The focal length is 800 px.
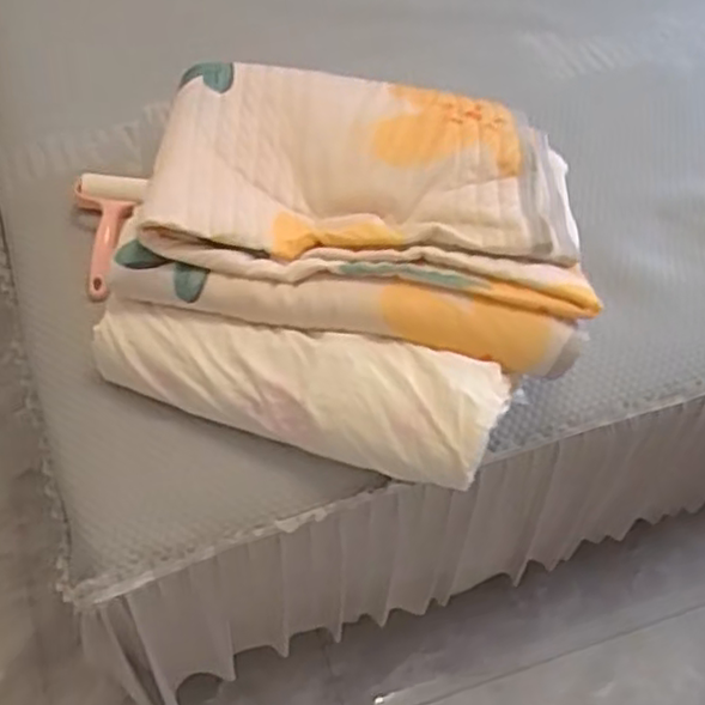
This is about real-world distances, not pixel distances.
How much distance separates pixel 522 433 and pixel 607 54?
0.64 meters

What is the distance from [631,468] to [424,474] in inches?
14.45

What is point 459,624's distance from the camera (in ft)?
4.11

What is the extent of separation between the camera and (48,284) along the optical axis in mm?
962

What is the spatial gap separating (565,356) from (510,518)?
287 mm

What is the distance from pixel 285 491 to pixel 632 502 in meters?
0.55

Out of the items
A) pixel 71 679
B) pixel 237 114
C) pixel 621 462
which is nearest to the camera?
pixel 237 114

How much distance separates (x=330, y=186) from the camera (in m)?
0.87

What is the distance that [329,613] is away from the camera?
1.05m

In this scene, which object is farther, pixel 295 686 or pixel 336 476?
pixel 295 686

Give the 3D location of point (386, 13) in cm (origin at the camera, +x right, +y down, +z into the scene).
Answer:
(5.0, -51.3, 127.0)

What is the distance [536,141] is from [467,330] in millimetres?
294

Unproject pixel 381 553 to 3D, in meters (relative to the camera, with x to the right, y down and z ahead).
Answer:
(0.035, 0.245, 0.965)

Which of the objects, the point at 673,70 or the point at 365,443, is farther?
the point at 673,70

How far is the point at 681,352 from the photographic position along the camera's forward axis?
971 mm

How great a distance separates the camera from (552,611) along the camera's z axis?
129.8 centimetres

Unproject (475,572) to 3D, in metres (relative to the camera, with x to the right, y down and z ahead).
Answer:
(0.170, 0.305, 1.103)

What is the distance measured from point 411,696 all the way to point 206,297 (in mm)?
734

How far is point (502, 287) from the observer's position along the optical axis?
0.80m

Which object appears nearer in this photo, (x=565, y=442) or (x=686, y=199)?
(x=565, y=442)

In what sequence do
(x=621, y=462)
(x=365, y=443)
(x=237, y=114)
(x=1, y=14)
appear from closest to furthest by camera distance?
1. (x=365, y=443)
2. (x=237, y=114)
3. (x=621, y=462)
4. (x=1, y=14)

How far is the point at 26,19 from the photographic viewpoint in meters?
1.49

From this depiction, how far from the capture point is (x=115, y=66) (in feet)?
4.91
